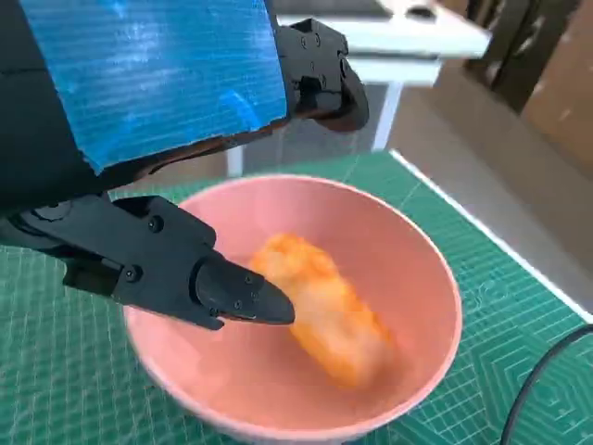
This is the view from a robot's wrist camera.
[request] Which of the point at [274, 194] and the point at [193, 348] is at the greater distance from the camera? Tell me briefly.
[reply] The point at [274, 194] sits farther back.
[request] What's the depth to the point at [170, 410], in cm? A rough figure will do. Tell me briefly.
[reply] 24 cm from the camera.
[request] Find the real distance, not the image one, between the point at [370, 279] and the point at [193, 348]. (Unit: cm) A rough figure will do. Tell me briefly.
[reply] About 14 cm, straight-line.
